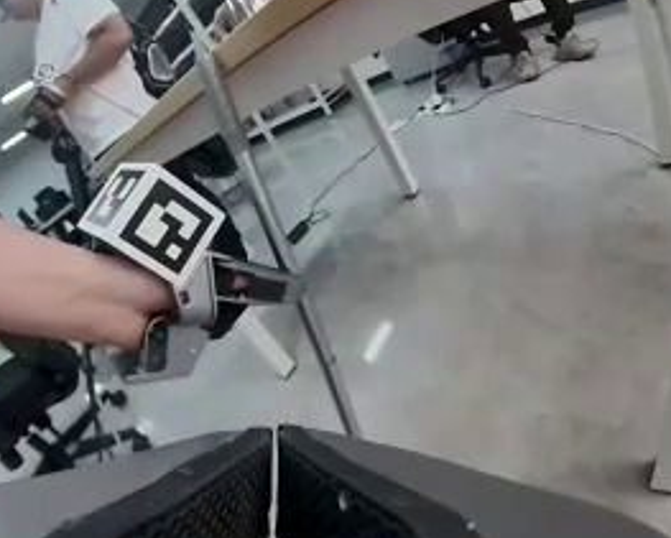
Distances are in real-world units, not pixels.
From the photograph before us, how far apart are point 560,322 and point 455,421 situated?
0.987 ft

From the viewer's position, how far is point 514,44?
170.5 centimetres

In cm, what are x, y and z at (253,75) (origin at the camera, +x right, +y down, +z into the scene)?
(-6.5, -16.3, 29.7)

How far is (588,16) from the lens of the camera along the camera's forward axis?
212.5 centimetres

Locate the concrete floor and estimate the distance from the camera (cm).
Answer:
(534, 261), 93.8 cm

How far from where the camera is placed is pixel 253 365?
1.149 meters

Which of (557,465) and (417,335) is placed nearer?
(557,465)

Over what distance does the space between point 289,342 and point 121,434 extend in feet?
2.006

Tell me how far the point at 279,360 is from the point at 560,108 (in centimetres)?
145.5

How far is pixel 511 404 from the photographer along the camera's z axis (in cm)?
70.0

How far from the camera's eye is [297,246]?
161.8 centimetres

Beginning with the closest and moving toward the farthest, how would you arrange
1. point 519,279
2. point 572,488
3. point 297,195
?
point 572,488, point 519,279, point 297,195

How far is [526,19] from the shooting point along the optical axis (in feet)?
8.155

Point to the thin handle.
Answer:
(320, 358)

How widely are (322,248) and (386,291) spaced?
0.441m

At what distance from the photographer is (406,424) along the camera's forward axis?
30.34 inches

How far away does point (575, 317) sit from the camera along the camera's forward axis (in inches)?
30.13

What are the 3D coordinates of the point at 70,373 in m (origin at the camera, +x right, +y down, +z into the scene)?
(-0.743, 0.312, 0.929)

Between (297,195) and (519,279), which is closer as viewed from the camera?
(519,279)
